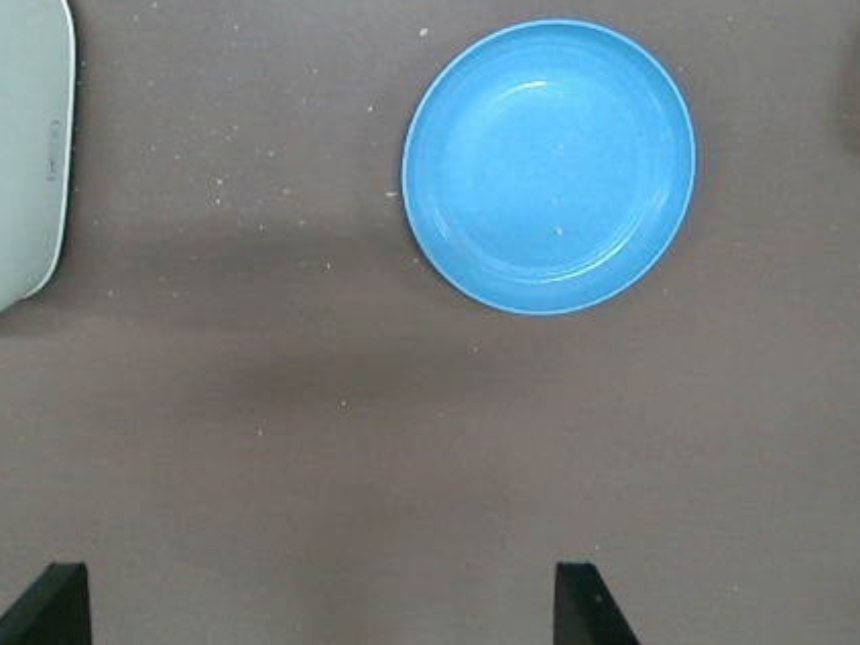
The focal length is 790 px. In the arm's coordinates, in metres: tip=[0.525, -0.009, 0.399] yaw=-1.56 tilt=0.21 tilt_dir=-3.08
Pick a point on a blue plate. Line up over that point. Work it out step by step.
Blue plate: pixel (545, 165)
Where the gripper would land: (352, 200)
Error right in the picture ~ 0.134 m
Error up in the picture ~ 0.023 m
Picture right, in the arm's axes = (cos(yaw), sin(yaw)) = (cos(-1.56), sin(-1.56)) = (0.011, -1.000)
Picture up, in the arm's axes = (-sin(yaw), cos(yaw)) = (1.000, 0.011)
Move = error right * picture right + error up * picture up = 0.134 * (0.011, -1.000) + 0.023 * (1.000, 0.011) = (0.024, -0.134) m
New position = tip + move = (0.525, -0.009) + (0.024, -0.134) = (0.549, -0.143) m
Length of the move = sqrt(0.024**2 + (-0.134)**2) = 0.136 m
Already lined up (within 0.02 m)? 0.136 >= 0.02, so no
